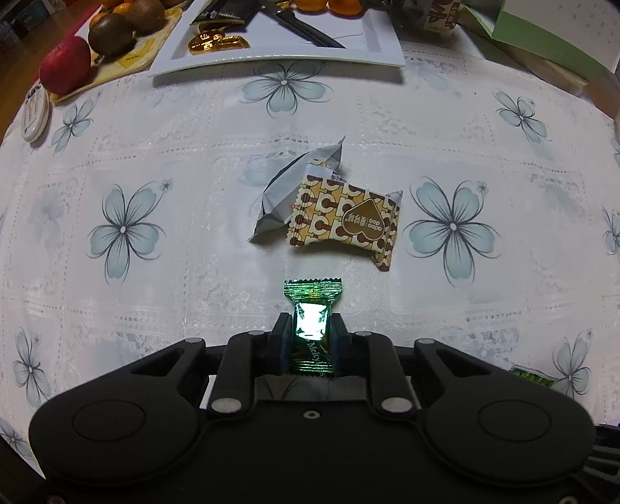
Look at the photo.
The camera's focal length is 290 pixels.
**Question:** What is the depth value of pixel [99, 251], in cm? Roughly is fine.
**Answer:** 18

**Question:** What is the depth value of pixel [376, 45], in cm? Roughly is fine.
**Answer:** 22

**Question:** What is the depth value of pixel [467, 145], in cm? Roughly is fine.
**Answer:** 21

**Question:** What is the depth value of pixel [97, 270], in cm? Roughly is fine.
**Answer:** 18

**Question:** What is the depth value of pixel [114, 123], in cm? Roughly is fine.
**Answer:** 21

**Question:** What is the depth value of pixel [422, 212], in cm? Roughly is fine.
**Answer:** 19

